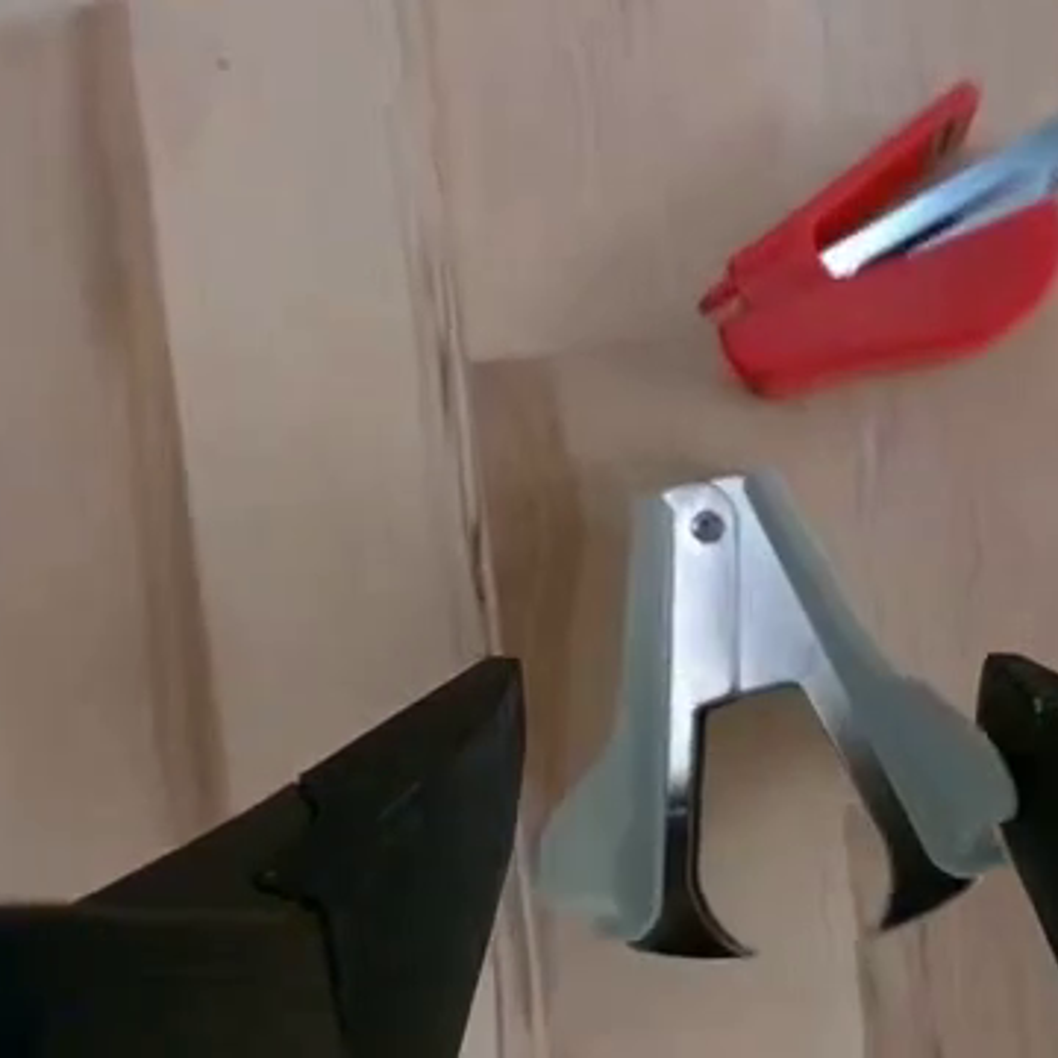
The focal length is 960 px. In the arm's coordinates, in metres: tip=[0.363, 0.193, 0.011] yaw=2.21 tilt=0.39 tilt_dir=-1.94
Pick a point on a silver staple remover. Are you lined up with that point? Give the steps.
Silver staple remover: at (712, 624)
Spot straight below the gripper: (762, 692)
Gap right in the image ≈ -0.005 m
Gap up in the image ≈ 0.009 m
Image right, in the arm's axes = (cos(yaw), sin(yaw)) = (cos(2.21), sin(2.21)) = (-0.597, 0.803)
Image up, in the arm's axes = (-sin(yaw), cos(yaw)) = (-0.803, -0.597)
Move = gap right * image right + gap up * image up = -0.005 * (-0.597, 0.803) + 0.009 * (-0.803, -0.597) = (-0.004, -0.009) m
Target = tip + move = (0.363, 0.193) + (-0.004, -0.009) = (0.359, 0.184) m
Length of the move = sqrt((-0.004)^2 + (-0.009)^2) = 0.010 m
Lined up (within 0.02 m)? 0.010 < 0.02, so yes
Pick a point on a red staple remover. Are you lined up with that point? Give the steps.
Red staple remover: at (897, 251)
Spot straight below the gripper: (762, 692)
Gap right in the image ≈ 0.014 m
Gap up in the image ≈ 0.049 m
Image right, in the arm's axes = (cos(yaw), sin(yaw)) = (cos(2.21), sin(2.21)) = (-0.597, 0.803)
Image up, in the arm's axes = (-sin(yaw), cos(yaw)) = (-0.803, -0.597)
Move = gap right * image right + gap up * image up = 0.014 * (-0.597, 0.803) + 0.049 * (-0.803, -0.597) = (-0.048, -0.018) m
Target = tip + move = (0.363, 0.193) + (-0.048, -0.018) = (0.315, 0.175) m
Length of the move = sqrt((-0.048)^2 + (-0.018)^2) = 0.051 m
Lined up (within 0.02 m)? 0.051 >= 0.02, so no
